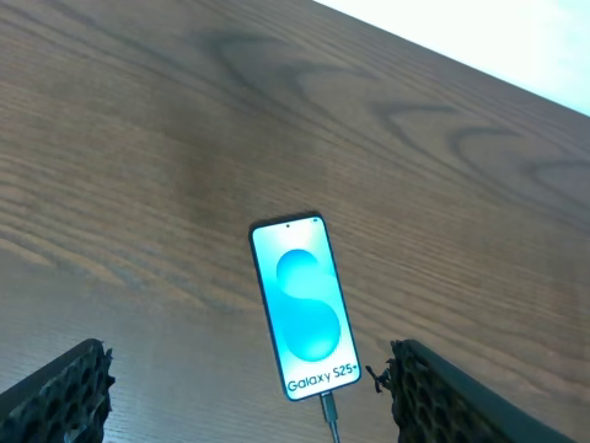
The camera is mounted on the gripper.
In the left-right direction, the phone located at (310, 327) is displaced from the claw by 0.06m right.
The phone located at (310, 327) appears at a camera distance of 0.36m.
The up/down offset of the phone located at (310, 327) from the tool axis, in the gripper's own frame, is 0.17m down.
